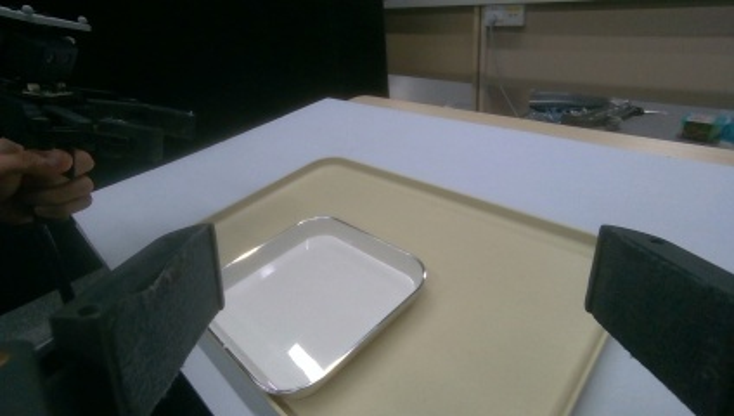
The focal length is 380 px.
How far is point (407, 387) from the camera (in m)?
0.253
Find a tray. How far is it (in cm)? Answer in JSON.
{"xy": [319, 288], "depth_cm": 33.7}
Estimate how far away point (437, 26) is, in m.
1.422
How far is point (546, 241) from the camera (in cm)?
34.9
